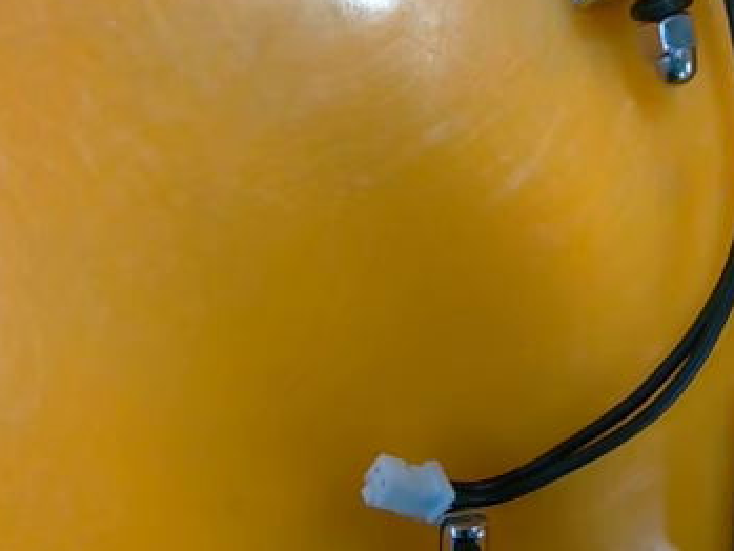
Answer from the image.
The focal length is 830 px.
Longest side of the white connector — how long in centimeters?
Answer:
Maybe 1.1 cm.
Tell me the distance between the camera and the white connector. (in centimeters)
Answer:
Somewhere near 9.6 cm.
